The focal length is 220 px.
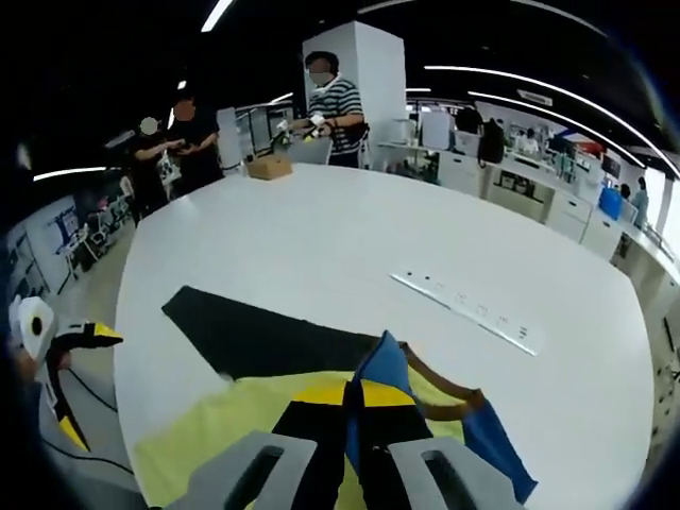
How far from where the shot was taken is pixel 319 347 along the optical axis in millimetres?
296

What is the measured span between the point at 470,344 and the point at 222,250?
59.0 centimetres

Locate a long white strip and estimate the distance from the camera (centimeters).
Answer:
[468,310], 32.9 centimeters

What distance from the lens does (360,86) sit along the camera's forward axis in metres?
1.88

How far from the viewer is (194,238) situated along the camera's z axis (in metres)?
0.61

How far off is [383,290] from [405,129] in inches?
94.65

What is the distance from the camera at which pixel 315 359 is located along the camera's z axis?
11.10 inches

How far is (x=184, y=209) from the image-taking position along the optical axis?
921 millimetres

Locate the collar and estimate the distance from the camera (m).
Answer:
(446, 393), 0.226 m

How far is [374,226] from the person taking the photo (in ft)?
1.83

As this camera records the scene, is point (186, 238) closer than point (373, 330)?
No

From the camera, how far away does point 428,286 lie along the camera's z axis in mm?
379

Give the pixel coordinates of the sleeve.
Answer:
(383,367)

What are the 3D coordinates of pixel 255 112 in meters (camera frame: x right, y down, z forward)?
(-2.310, -3.983, 4.132)

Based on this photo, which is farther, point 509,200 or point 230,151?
point 230,151

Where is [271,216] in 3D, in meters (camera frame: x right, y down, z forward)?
(-0.245, -0.180, 0.663)

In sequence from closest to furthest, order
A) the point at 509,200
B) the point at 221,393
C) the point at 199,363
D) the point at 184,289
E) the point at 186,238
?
the point at 221,393 → the point at 199,363 → the point at 184,289 → the point at 186,238 → the point at 509,200

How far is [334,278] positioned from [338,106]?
1313mm

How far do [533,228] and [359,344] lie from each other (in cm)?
68.7

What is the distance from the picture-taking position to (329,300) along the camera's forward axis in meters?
0.37
